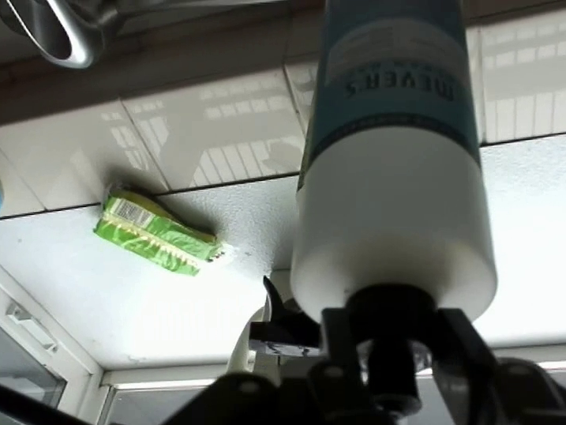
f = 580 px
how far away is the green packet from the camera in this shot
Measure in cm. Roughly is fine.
60 centimetres
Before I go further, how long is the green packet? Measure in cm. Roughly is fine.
13 centimetres
